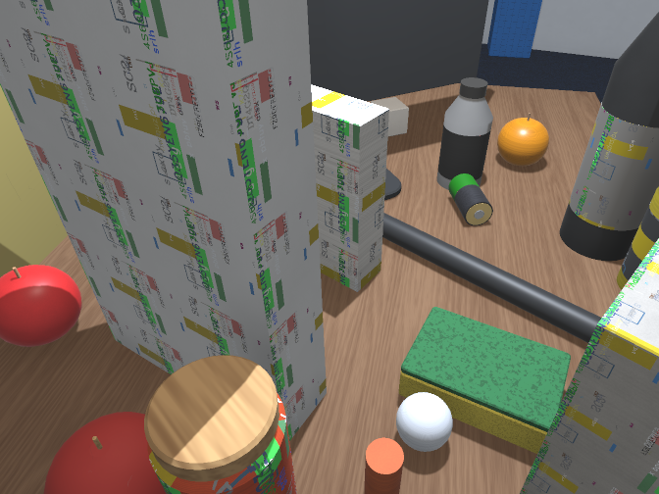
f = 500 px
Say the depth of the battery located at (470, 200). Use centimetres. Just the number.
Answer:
55.0
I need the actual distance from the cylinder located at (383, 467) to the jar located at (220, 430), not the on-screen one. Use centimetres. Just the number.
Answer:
11.3
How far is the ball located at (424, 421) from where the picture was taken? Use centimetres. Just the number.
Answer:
33.5
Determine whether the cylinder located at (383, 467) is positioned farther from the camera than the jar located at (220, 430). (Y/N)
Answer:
Y
